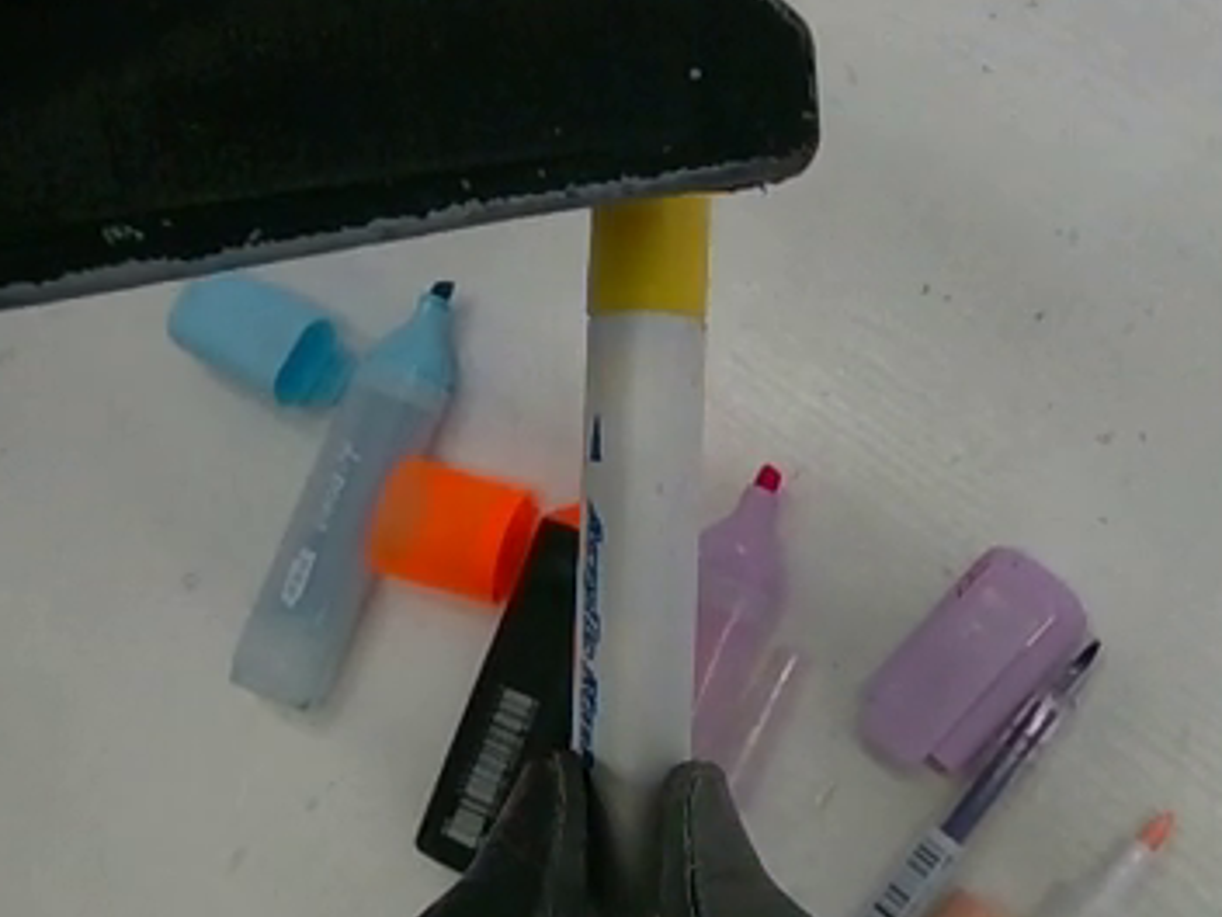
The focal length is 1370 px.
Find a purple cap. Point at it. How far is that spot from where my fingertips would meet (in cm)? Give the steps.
Where the fingertips would meet: at (622, 745), depth: about 14.9 cm
Purple cap: at (998, 644), depth: about 24.4 cm
Ahead = object depth - fingertip depth = 24.4 - 14.9 = 9.5 cm
Right of the fingertips: about 6.6 cm
Down from the fingertips: about -0.7 cm
Distance = sqrt(ahead^2 + right^2 + down^2) = sqrt(9.5^2 + 6.6^2 + (-0.7)^2) = 11.6 cm
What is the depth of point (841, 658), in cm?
27.0
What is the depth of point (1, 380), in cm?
36.1
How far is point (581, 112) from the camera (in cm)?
10.6
